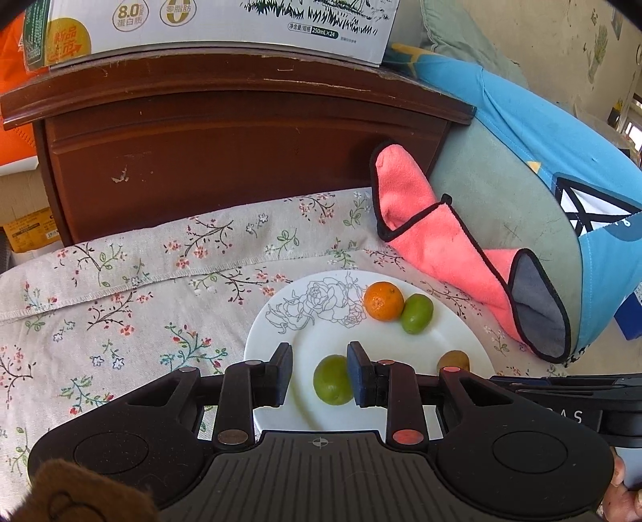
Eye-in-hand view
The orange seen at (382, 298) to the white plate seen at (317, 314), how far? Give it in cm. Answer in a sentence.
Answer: That's roughly 5.3 cm.
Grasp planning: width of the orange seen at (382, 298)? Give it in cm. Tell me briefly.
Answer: Something like 3.4 cm.
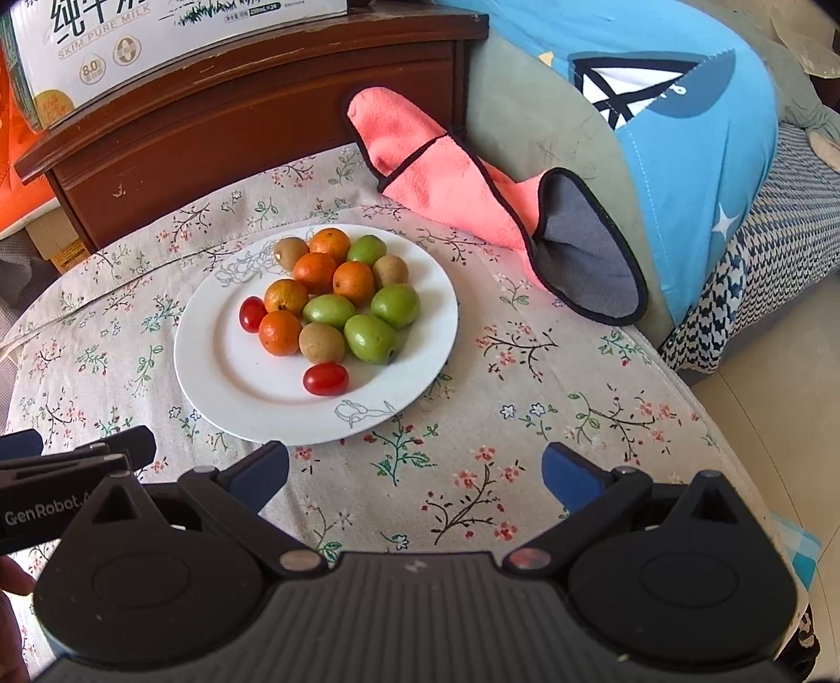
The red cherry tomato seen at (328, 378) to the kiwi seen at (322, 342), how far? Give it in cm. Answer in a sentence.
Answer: That's roughly 2.2 cm.
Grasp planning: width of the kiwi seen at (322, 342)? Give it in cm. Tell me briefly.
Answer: Something like 2.8 cm.
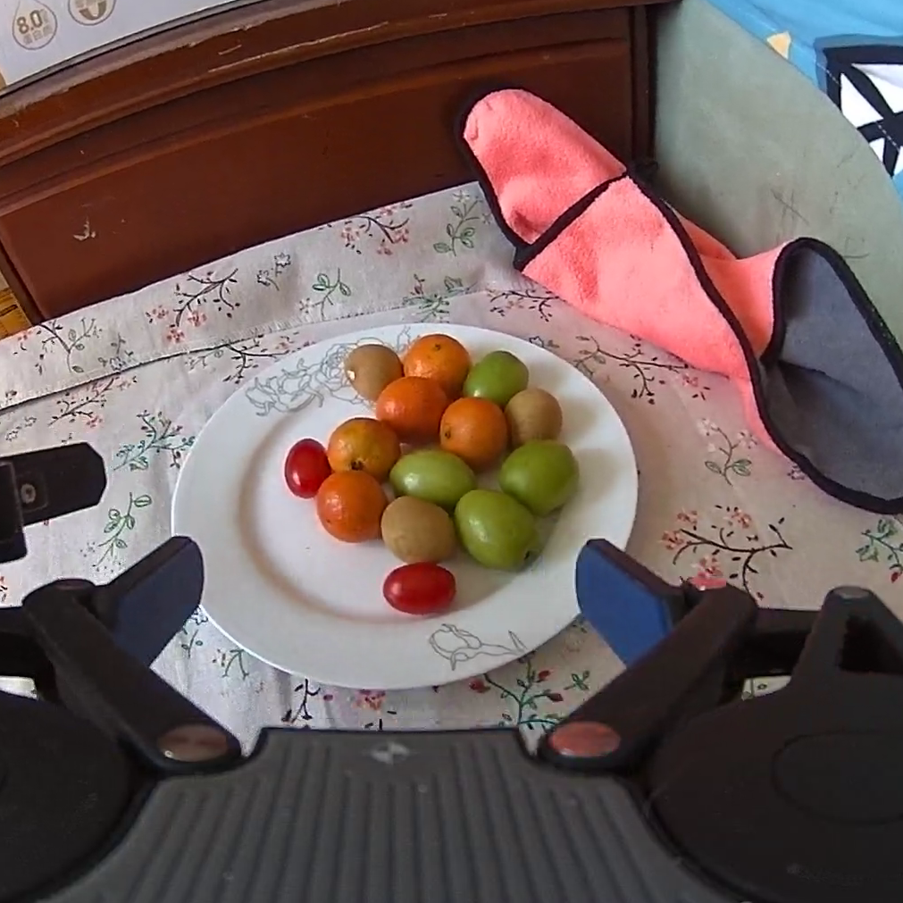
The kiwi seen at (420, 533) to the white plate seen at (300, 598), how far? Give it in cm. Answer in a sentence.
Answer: That's roughly 5.6 cm.
